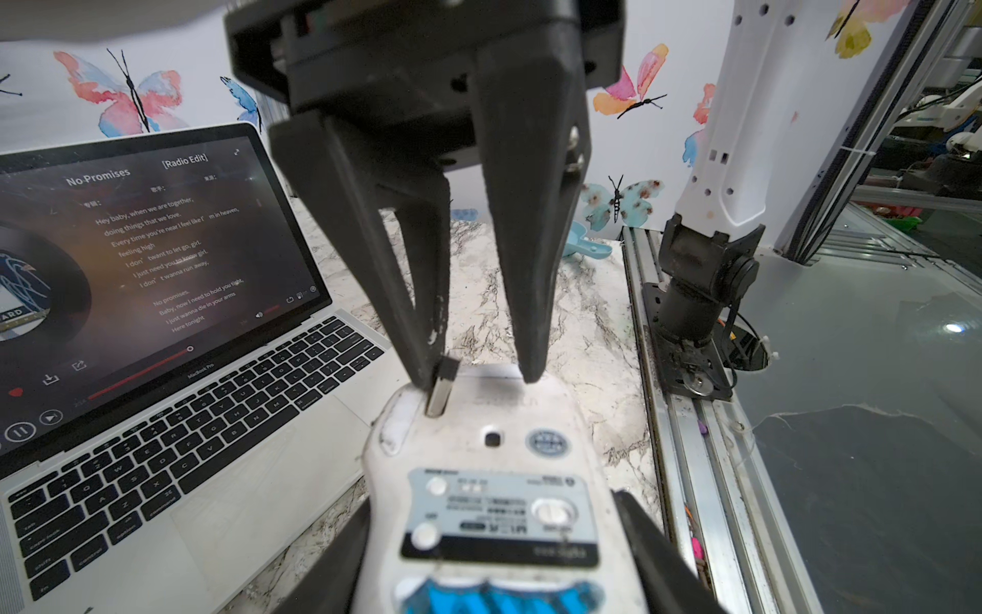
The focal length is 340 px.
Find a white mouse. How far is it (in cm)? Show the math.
Position in the image: (494, 479)
Edge pixels: (367, 488), (608, 488)
Size in the image = 608 − 367 = 241 px
Real size ≈ 5.5 cm
Depth = focal length × real size ÷ size in the image = 340 × 5.5 ÷ 241 = 7.8 cm
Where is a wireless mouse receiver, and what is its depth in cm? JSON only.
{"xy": [441, 390], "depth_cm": 10.0}
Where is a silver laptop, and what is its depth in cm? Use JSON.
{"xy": [159, 425], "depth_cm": 31.1}
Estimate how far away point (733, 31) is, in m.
0.26
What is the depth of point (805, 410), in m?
0.36
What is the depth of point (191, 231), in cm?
32.9
